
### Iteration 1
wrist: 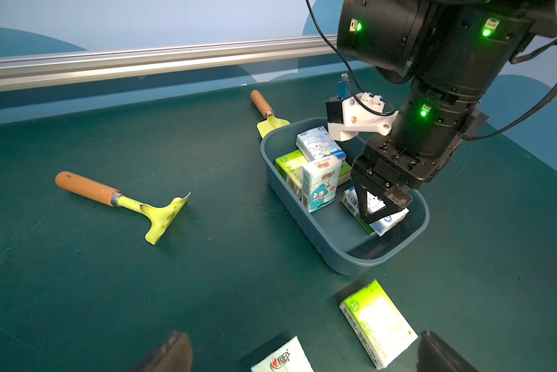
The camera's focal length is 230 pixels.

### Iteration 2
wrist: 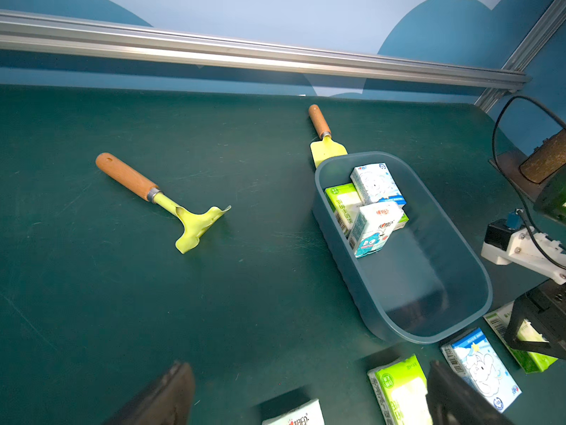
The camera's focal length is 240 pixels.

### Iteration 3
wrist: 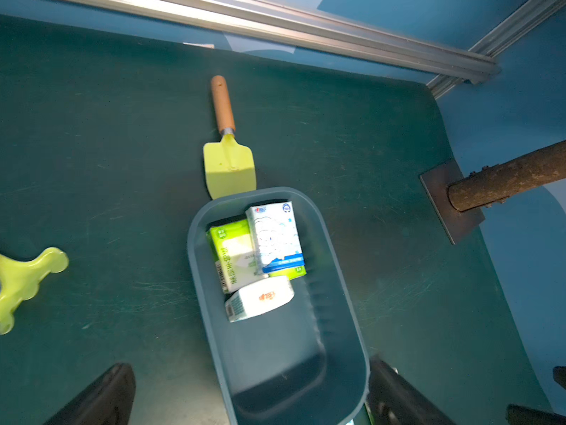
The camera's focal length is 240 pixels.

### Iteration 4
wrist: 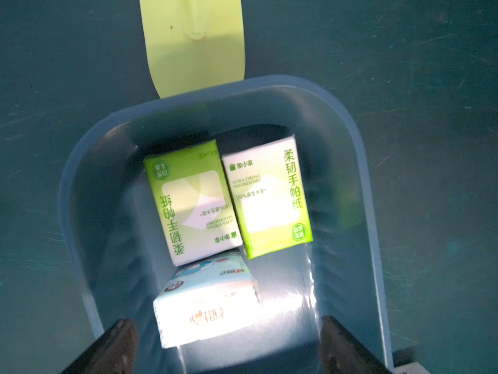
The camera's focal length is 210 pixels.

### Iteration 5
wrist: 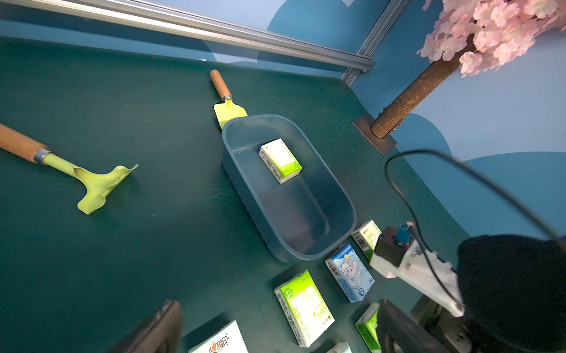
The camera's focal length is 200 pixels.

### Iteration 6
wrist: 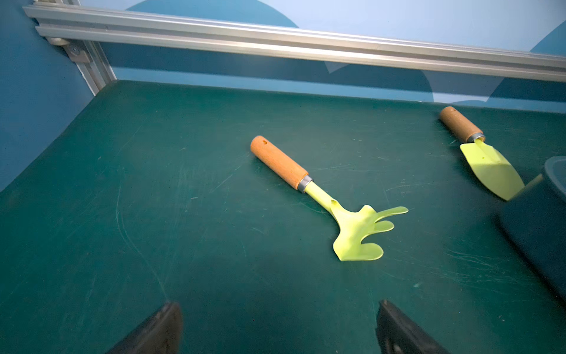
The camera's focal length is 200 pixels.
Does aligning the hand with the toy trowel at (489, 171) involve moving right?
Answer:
Yep.
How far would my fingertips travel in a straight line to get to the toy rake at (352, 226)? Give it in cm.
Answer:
Roughly 11.3 cm.
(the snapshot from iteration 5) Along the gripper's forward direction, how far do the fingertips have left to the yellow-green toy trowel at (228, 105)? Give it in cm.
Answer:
Roughly 35.8 cm.
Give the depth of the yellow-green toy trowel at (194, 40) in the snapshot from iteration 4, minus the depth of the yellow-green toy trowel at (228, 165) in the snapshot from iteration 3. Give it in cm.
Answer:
-16.0 cm.
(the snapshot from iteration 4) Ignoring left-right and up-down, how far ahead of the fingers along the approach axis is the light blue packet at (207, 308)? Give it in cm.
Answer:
Roughly 1.3 cm.
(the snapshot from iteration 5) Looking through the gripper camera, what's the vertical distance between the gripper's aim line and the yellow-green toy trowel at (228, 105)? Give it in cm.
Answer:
Up: 4.9 cm.
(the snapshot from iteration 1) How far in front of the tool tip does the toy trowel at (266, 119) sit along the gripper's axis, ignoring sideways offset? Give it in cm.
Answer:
Roughly 39.5 cm.
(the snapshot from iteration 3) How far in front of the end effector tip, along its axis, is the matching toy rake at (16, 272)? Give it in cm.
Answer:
Roughly 11.3 cm.
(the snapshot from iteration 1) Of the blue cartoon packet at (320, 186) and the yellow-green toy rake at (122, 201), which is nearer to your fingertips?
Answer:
The blue cartoon packet.
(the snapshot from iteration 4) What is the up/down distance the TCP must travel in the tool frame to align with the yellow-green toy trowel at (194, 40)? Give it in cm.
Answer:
Up: 11.1 cm.
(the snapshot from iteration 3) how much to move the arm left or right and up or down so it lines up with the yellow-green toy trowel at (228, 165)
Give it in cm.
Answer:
Left: 3.1 cm / up: 1.5 cm.
